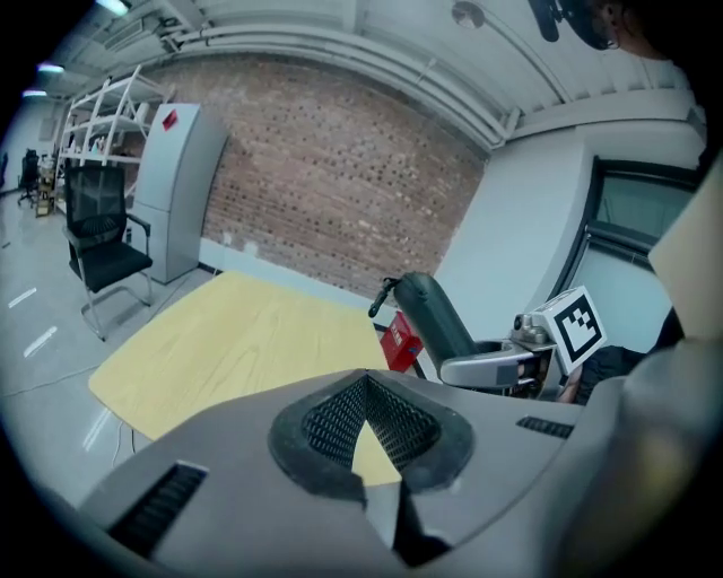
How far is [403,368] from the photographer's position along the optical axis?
4.358ft

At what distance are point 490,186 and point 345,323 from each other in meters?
2.04

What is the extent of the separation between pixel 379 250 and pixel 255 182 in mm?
1421

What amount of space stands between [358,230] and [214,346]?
157.0cm

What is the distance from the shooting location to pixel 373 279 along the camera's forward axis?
1892 mm

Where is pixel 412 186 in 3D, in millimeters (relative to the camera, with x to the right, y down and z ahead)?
(496, -1010, 1549)

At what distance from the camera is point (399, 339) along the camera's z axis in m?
1.32

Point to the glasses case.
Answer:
(435, 318)

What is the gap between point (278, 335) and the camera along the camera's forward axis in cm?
39.3

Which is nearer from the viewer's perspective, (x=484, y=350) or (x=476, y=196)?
(x=484, y=350)

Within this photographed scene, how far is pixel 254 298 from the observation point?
0.48m

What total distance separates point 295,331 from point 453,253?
183.8 cm

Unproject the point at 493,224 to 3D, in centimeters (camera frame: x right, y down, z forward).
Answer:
(120.8, -58.5, 132.1)

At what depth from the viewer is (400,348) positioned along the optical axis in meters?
1.26

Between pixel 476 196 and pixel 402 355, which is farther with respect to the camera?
pixel 476 196

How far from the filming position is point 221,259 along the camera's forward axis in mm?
1560

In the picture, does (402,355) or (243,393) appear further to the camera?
(402,355)

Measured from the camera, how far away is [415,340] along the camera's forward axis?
1220mm
